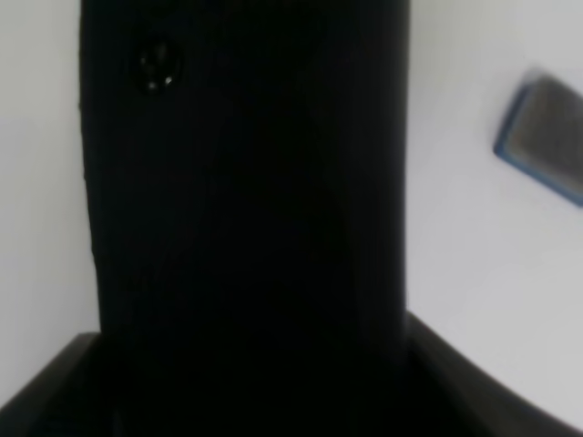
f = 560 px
Give me the range from the camera to pixel (468, 54). Give it in inches. Tell me briefly. -> Looks like 12.4 inches.
How far is pixel (468, 54) to pixel (504, 76)? Give it in inches. Tell me briefly. -> roughly 1.0 inches
Compute the depth of pixel (428, 187) in camera coordinates. Give it in inches. Tell me briefly. -> Estimated at 12.3 inches.
what's the real distance pixel (470, 190) to pixel (509, 375)
Give it in inches. Tell me briefly. -> About 4.2 inches.
I'd like the distance from the camera to pixel (504, 76). Give it in inches. Tell me briefly. -> Maybe 12.5 inches.
How far away does pixel (470, 190) sit from the point where this was shot? Give it in inches. Tell me briefly. -> Approximately 12.5 inches.
